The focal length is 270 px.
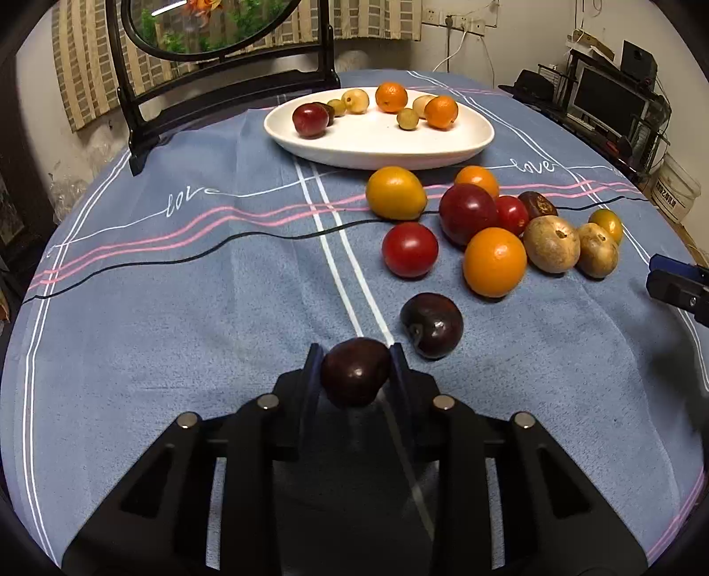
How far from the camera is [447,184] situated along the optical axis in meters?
0.216

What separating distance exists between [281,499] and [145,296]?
150 mm

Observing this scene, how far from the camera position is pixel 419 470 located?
91 mm

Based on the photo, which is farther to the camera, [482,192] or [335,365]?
[482,192]

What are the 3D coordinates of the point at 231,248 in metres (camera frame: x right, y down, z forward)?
(-0.080, -0.021, 0.166)

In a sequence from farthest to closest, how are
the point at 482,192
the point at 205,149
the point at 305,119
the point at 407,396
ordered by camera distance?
1. the point at 205,149
2. the point at 305,119
3. the point at 482,192
4. the point at 407,396

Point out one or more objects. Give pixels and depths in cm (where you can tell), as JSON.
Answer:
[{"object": "red tomato", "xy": [410, 249], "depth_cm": 14.2}, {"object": "dark plum", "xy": [355, 371], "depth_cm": 10.1}, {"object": "yellow-orange fruit", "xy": [395, 193], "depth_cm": 16.6}, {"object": "white oval plate", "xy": [377, 146]}]

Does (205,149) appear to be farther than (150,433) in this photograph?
Yes

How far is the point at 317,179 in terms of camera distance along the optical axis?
0.727ft

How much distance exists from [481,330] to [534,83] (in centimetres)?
132.5

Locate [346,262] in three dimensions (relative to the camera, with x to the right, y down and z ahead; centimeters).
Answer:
(-0.4, -1.2, 16.6)

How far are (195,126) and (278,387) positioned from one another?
48.2 cm

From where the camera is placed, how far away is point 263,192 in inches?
8.41

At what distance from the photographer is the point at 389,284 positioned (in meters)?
0.156

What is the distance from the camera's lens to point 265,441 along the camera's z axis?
0.204 ft

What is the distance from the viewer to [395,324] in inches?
5.49

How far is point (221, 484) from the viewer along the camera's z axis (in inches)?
3.26

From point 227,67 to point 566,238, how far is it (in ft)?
1.583
